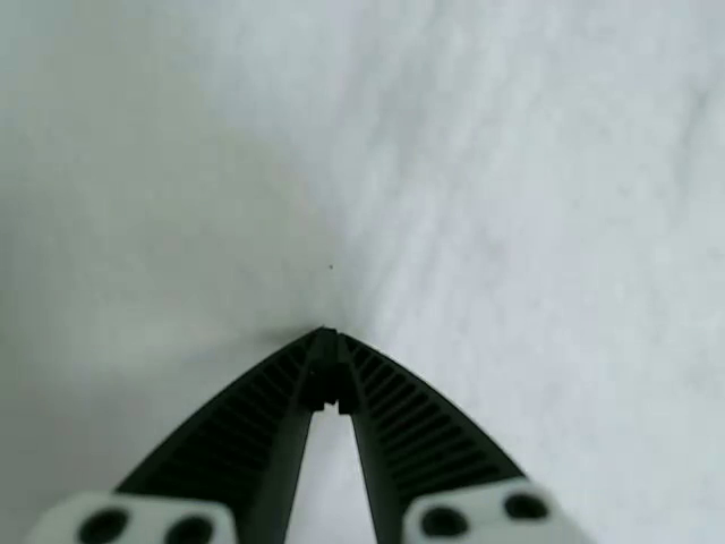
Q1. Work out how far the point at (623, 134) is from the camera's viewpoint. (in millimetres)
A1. 113 millimeters.

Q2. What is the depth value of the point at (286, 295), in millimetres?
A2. 126 millimeters.

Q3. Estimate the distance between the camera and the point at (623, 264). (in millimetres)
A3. 119 millimeters.

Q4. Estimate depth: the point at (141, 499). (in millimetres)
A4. 75 millimeters.

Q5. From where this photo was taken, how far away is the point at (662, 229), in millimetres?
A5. 117 millimeters.

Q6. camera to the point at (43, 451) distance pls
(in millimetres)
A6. 139 millimeters.

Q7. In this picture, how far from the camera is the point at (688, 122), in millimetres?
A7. 112 millimeters.

